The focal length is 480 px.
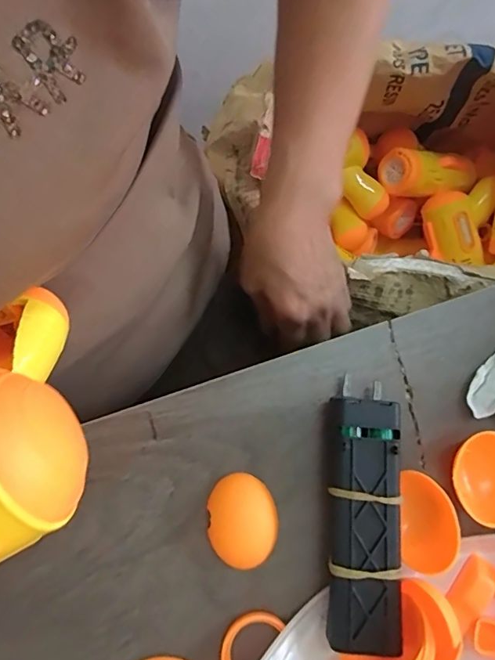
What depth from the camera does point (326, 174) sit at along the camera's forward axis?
294 mm

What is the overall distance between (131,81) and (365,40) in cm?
17.0

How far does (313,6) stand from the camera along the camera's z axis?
0.257 metres

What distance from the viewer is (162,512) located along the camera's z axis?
247mm

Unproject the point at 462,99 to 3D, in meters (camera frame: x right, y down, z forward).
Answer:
(0.243, -0.262, 0.525)

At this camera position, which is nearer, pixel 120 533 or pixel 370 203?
pixel 120 533

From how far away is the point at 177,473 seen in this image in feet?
0.824

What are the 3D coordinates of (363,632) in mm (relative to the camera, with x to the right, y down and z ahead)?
(51, 133, 223)

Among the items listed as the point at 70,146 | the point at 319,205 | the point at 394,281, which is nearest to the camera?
the point at 70,146

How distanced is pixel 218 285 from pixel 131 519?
0.190 m

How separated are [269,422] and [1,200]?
0.168 metres

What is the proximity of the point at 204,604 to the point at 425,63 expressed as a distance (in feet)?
1.633

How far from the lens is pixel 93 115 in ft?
0.514

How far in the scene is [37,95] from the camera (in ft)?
0.463

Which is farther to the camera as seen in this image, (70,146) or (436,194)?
(436,194)

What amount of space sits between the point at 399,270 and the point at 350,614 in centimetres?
23.5

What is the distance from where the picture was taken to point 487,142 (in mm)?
605

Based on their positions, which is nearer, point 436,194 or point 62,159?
point 62,159

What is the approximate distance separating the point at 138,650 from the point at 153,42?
0.260 meters

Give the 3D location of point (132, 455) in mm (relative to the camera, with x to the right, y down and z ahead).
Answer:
(-59, 64, 250)

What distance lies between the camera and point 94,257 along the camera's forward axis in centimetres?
24.6

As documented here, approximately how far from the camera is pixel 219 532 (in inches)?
9.47

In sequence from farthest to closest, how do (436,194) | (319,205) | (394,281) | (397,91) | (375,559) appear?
(436,194) → (397,91) → (394,281) → (319,205) → (375,559)
